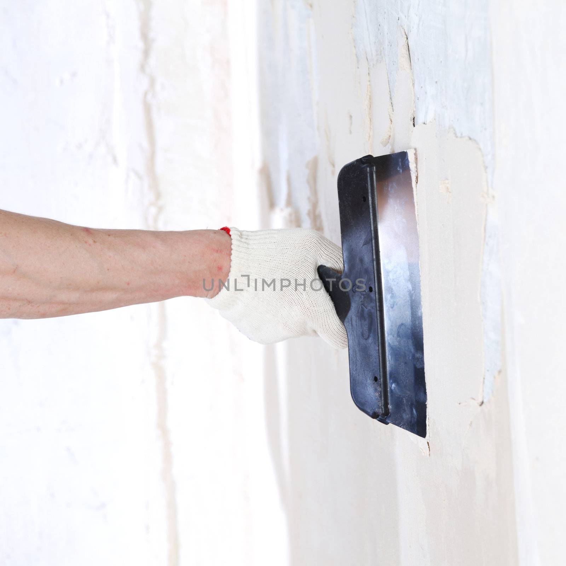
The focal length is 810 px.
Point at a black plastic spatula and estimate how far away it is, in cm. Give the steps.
Pixel: (381, 289)
Endpoints: (370, 155), (393, 423)
Span in pixels = sqrt((393 - 370)^2 + (423 - 155)^2) = 269 px
Physical span ≈ 22.4 cm
Distance = focal length * physical span / span in pixels = 810 * 22.4 / 269 = 67.4 cm
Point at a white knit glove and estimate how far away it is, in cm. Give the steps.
Pixel: (287, 288)
Endpoints: (232, 248), (346, 337)
Span in pixels = sqrt((346 - 232)^2 + (337 - 248)^2) = 145 px
Physical span ≈ 13.4 cm
Distance = focal length * physical span / span in pixels = 810 * 13.4 / 145 = 74.9 cm
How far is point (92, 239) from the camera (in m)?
0.693
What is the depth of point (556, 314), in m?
0.516
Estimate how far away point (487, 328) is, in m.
0.574
